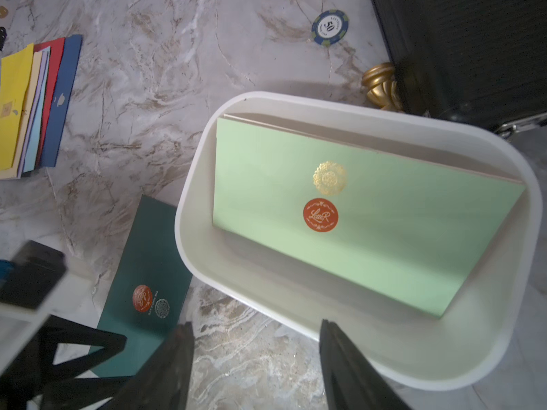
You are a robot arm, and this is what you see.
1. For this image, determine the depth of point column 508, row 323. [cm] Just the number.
14.7
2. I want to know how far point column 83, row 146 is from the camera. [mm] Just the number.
335
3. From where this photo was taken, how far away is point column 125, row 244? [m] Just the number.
0.293
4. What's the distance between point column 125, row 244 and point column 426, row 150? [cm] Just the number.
34.3
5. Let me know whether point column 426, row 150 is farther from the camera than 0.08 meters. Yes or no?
yes
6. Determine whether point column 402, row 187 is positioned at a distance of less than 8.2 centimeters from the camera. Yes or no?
no
